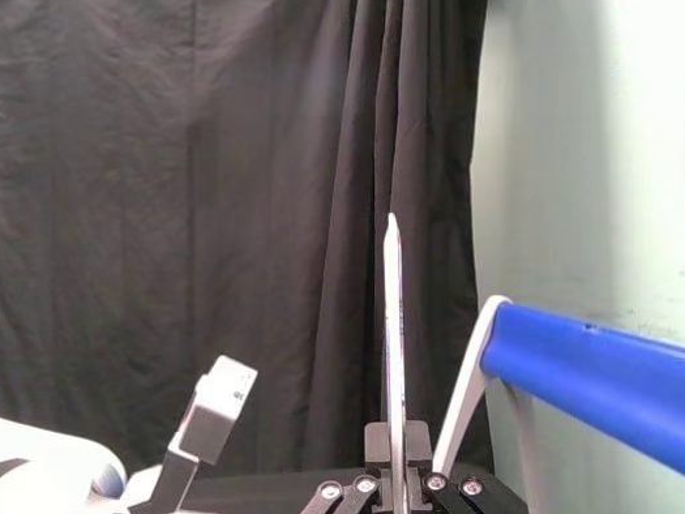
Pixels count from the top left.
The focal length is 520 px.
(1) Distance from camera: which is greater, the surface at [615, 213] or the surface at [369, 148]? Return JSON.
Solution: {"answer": "surface at [369, 148]"}
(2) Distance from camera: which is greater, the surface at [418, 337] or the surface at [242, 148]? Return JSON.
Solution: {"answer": "surface at [242, 148]"}
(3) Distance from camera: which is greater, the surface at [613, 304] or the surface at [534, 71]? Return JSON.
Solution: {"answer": "surface at [534, 71]"}
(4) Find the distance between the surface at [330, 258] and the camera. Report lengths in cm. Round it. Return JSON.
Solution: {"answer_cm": 105}
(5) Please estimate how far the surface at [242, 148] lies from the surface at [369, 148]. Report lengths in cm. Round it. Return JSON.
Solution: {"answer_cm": 33}
